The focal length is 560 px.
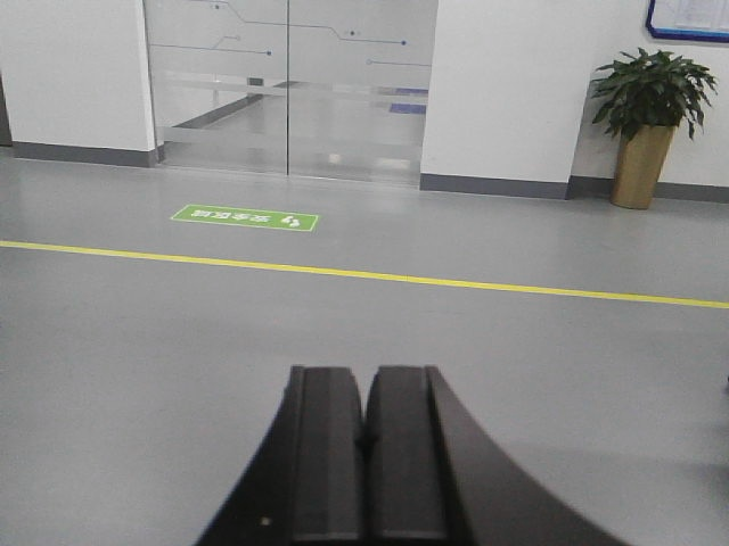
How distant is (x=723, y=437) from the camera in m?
1.56

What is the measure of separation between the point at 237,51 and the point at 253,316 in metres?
2.23

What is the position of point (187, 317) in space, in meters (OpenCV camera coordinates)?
(-0.629, 0.222, 2.012)

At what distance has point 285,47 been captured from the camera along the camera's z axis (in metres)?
3.58

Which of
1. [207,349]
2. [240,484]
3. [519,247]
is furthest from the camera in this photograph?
[519,247]

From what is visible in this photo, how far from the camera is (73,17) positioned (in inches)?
140.45

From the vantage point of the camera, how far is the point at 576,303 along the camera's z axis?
2289mm

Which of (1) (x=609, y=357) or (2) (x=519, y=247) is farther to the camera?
(2) (x=519, y=247)

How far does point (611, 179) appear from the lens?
149.13 inches

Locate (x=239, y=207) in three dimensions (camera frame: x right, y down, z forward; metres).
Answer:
(-0.705, -0.273, 3.193)

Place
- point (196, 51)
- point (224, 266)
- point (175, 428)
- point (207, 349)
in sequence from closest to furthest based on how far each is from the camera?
point (175, 428) → point (207, 349) → point (224, 266) → point (196, 51)

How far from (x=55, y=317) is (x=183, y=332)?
46.6 centimetres

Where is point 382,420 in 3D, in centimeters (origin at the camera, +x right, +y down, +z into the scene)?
(0.4, 3.2, 11.0)

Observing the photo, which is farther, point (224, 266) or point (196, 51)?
point (196, 51)

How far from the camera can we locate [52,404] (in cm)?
154.5

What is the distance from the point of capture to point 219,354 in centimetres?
181.0

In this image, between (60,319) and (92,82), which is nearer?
(60,319)

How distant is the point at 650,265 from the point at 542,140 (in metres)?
1.20

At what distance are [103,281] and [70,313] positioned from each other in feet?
0.88

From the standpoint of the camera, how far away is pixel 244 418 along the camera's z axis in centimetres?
153.1

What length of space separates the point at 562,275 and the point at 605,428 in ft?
3.48

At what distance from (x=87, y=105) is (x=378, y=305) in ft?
8.95

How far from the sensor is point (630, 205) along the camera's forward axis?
3.60 metres
